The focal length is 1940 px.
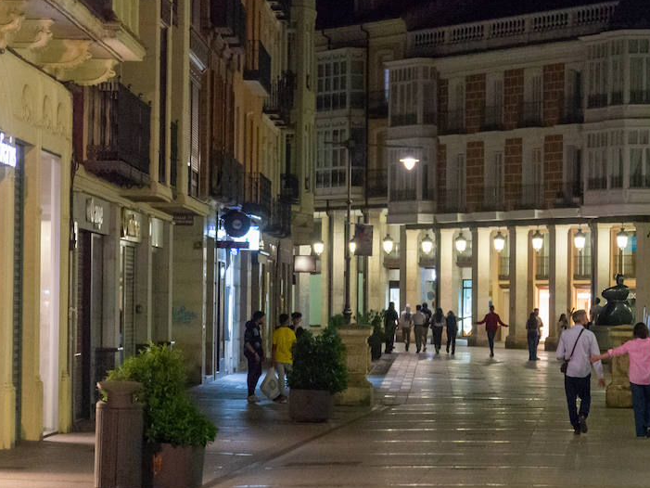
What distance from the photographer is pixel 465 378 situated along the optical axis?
4494 centimetres

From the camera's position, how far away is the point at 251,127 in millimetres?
48647

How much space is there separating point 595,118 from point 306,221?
19342mm

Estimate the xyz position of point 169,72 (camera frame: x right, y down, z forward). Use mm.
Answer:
(-2597, -2856, 32534)

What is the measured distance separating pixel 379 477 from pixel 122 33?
673 cm

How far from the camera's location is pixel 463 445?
2306 centimetres

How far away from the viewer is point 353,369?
32.5 metres

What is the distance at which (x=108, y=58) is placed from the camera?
23.2 metres

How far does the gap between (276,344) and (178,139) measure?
173 inches

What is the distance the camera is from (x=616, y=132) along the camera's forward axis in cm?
7581

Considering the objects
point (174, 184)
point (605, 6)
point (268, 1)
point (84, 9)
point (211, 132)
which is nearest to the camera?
point (84, 9)

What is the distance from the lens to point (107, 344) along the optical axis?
29436mm

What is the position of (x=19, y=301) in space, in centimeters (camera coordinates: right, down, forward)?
(-347, 66, 2239)

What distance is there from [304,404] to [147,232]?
7689 millimetres

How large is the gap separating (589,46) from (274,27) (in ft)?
87.7

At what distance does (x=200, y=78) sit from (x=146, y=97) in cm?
786

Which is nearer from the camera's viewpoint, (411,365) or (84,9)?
(84,9)

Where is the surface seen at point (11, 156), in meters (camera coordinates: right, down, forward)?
(-3.40, -0.95, 21.29)

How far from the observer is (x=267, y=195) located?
50684 millimetres

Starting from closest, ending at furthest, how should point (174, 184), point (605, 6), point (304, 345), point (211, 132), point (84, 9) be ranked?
1. point (84, 9)
2. point (304, 345)
3. point (174, 184)
4. point (211, 132)
5. point (605, 6)

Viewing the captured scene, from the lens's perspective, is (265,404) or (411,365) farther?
(411,365)

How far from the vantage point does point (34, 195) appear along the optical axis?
22.5 m
